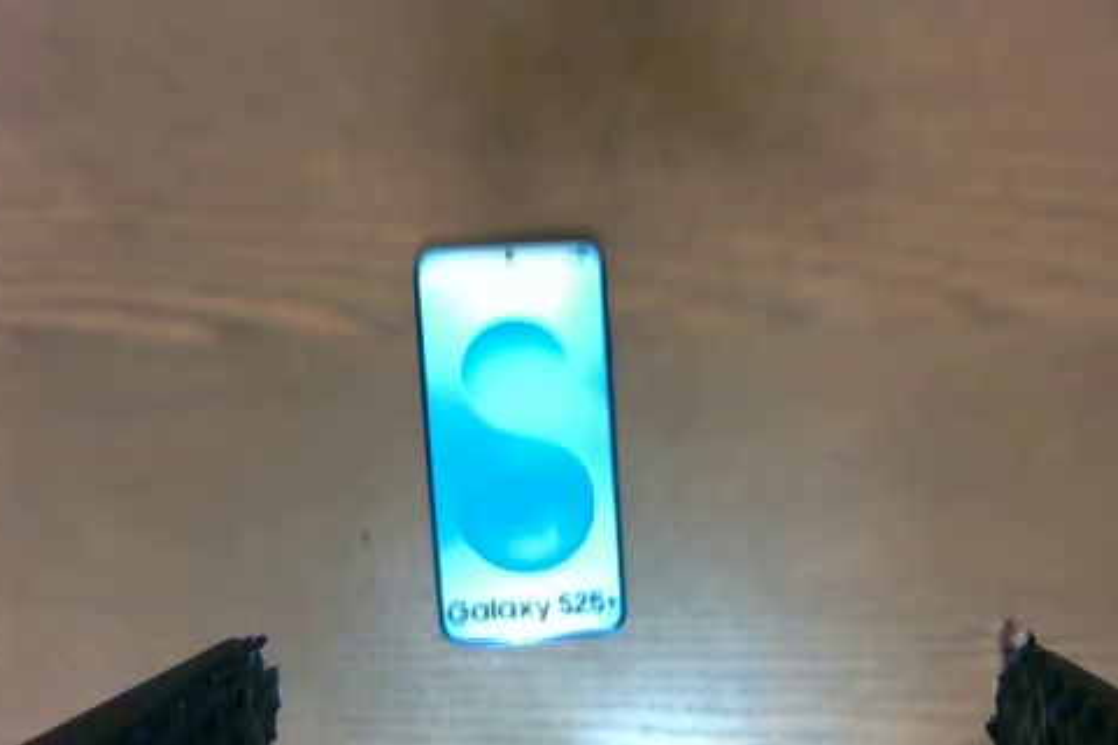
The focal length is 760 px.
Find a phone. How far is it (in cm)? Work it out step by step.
Pixel: (513, 313)
Endpoints: (507, 242), (535, 642)
Size in the image = √((535 - 507)² + (642 - 242)²) = 401 px
Physical size ≈ 16.1 cm
Distance from the camera = focal length × physical size / size in the image = 760 × 16.1 / 401 = 30.5 cm
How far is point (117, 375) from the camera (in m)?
0.296
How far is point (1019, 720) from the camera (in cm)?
9.1
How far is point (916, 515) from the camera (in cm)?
32.7
